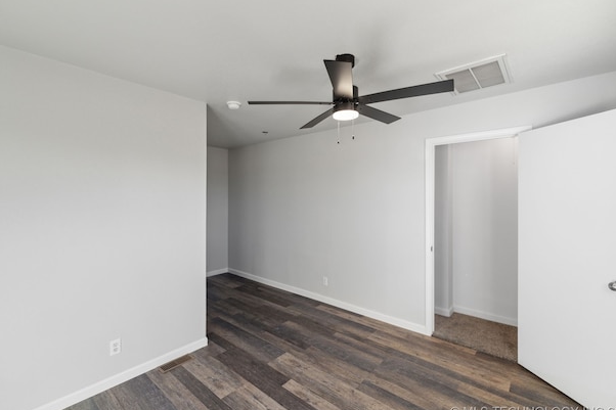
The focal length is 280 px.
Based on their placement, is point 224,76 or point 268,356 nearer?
point 224,76

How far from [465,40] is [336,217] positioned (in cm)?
263

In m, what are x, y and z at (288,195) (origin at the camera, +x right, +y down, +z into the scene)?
(-0.33, -0.15, 4.64)

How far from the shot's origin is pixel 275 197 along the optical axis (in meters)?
4.85

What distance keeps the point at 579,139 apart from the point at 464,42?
1.23 m

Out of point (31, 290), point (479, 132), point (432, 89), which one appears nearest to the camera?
point (432, 89)

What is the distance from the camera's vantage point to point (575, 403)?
2073mm

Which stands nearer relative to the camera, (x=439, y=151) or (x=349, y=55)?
(x=349, y=55)

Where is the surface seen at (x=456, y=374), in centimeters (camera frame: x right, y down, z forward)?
(132, 151, 244)

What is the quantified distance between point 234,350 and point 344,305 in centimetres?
166

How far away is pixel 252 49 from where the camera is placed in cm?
188

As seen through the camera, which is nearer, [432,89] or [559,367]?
[432,89]

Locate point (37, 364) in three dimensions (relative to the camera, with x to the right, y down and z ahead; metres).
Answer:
(-1.92, 1.13, 1.98)

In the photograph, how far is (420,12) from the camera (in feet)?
4.91

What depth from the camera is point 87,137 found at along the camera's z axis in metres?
2.19

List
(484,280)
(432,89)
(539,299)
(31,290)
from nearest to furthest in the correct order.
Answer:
(432,89)
(31,290)
(539,299)
(484,280)

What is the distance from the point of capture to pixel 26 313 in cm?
194

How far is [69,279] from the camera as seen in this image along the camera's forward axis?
2112 mm

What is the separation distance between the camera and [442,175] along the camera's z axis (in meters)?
3.74

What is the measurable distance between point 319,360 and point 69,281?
221 cm

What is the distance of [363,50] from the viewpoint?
6.13 feet

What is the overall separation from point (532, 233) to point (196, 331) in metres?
3.34

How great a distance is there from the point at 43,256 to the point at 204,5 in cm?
202
